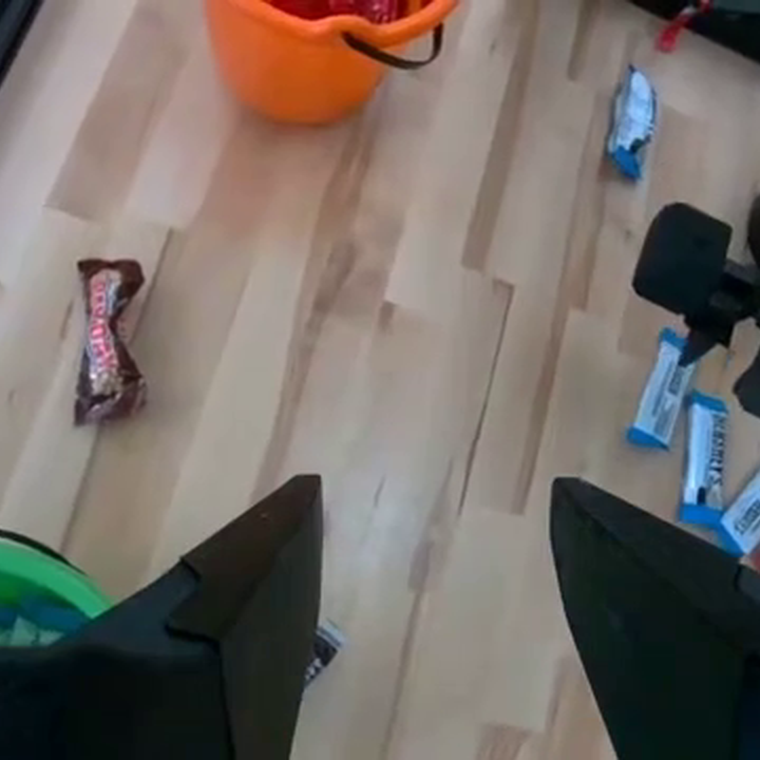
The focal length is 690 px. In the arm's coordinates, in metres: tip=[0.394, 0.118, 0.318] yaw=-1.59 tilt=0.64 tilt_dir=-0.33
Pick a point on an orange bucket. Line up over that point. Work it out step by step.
Orange bucket: at (302, 66)
Spot straight below the gripper: (280, 548)
Offset right in the image ≈ -0.005 m, ignoring height (the point only appears right of the landing spot because of the viewpoint)
Offset up in the image ≈ 0.261 m
Image right, in the arm's axes = (cos(yaw), sin(yaw)) = (cos(-1.59), sin(-1.59)) = (-0.019, -1.000)
Image up, in the arm's axes = (-sin(yaw), cos(yaw)) = (1.000, -0.019)
Move = offset right × image right + offset up × image up = -0.005 × (-0.019, -1.000) + 0.261 × (1.000, -0.019) = (0.261, 0.000) m
Goal = tip + move = (0.394, 0.118) + (0.261, 0.000) = (0.655, 0.118) m
Length of the move = √(0.261² + 0.000²) = 0.261 m
Already lined up (within 0.02 m)? 0.261 ≥ 0.02, so no
